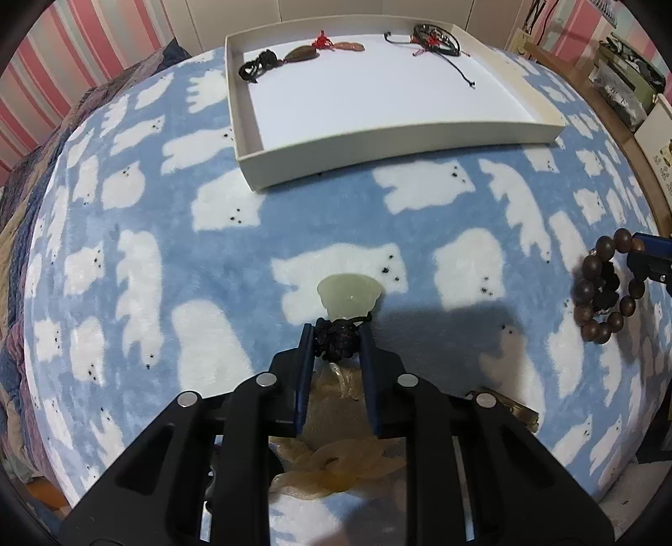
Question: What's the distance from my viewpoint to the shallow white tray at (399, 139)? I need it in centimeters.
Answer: 15.4

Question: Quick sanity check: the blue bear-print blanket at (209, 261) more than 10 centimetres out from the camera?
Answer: yes

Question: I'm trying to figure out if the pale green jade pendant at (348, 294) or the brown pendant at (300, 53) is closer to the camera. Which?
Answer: pale green jade pendant

